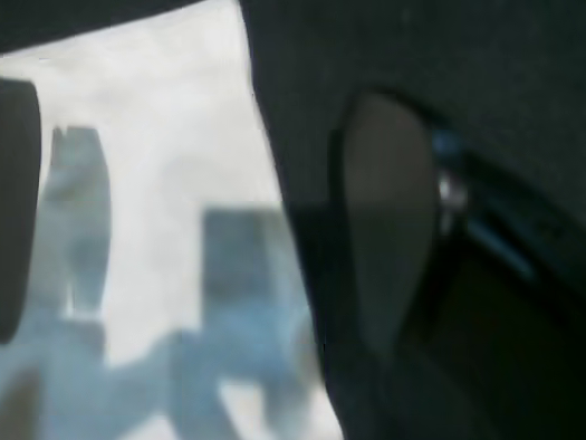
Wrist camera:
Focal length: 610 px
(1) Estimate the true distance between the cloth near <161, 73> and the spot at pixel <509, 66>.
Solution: Just about 0.083 m.
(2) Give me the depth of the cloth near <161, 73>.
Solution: It's 0.148 m away.
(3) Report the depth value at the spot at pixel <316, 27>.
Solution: The camera is 0.149 m from the spot at pixel <316, 27>.
